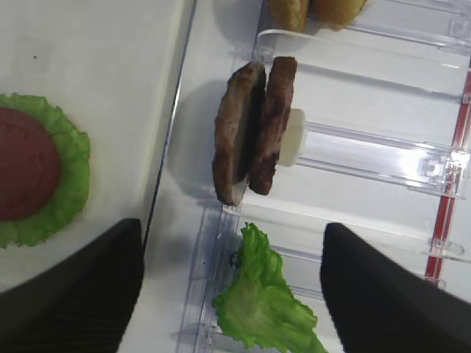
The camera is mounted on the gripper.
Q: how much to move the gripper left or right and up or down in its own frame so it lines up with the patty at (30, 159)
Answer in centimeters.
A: Left by 15.0 centimeters, down by 2.6 centimeters
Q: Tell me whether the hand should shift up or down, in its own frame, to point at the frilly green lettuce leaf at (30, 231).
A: Down
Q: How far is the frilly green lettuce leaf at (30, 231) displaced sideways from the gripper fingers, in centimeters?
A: Left by 15.5 centimeters
